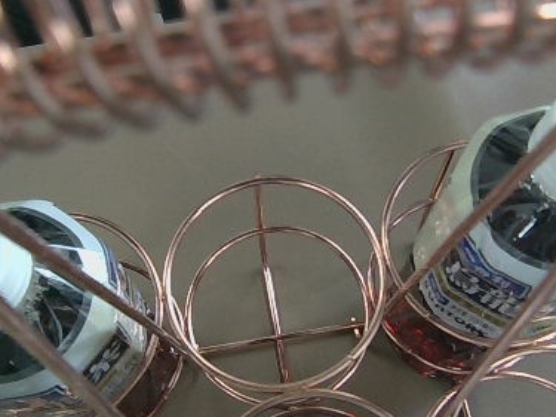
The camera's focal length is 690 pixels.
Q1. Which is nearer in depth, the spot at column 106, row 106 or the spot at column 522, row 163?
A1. the spot at column 106, row 106

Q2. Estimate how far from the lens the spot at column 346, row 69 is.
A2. about 6 cm

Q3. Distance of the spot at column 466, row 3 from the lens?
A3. about 6 cm

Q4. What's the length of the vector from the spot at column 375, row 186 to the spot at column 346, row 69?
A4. about 35 cm

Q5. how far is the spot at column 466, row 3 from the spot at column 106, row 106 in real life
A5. about 3 cm

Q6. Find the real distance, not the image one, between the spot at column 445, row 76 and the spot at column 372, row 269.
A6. about 14 cm

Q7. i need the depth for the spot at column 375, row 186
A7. about 41 cm

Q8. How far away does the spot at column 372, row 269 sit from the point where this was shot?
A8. about 38 cm

